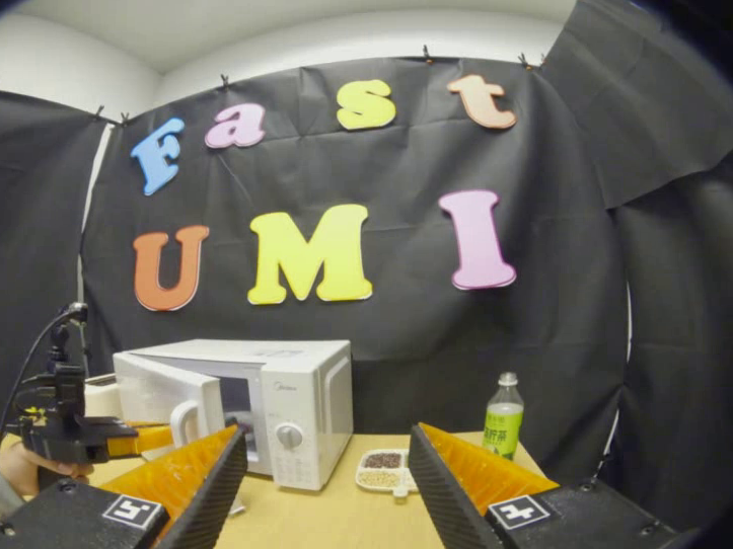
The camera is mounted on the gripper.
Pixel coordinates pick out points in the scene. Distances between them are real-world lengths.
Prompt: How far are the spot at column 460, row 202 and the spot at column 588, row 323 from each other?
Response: About 51 cm.

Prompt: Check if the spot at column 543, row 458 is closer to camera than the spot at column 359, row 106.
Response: Yes.

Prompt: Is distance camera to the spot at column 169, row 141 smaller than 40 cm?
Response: No.

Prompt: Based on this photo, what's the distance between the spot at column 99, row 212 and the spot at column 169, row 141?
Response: About 41 cm.

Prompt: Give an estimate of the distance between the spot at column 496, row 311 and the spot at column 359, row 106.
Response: About 82 cm.

